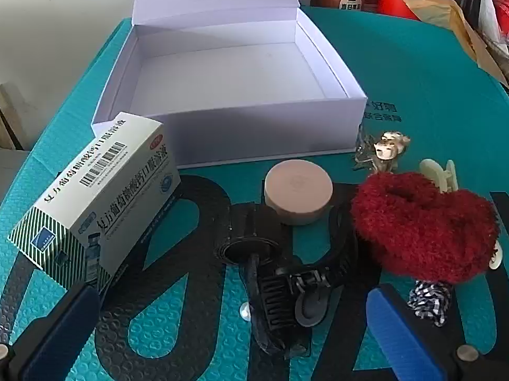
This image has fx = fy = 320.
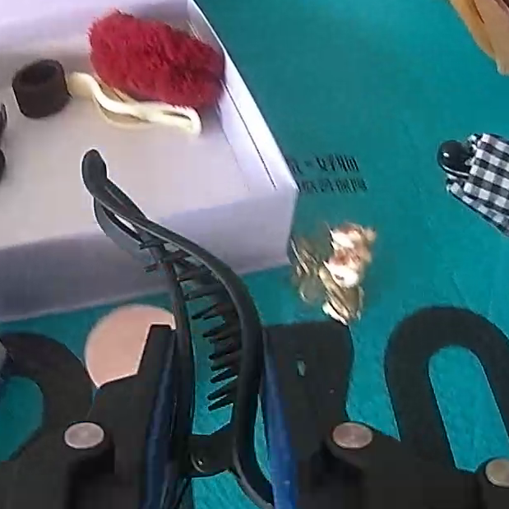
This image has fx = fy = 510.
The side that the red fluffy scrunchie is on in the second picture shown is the left.
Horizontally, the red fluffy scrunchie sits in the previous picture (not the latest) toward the right.
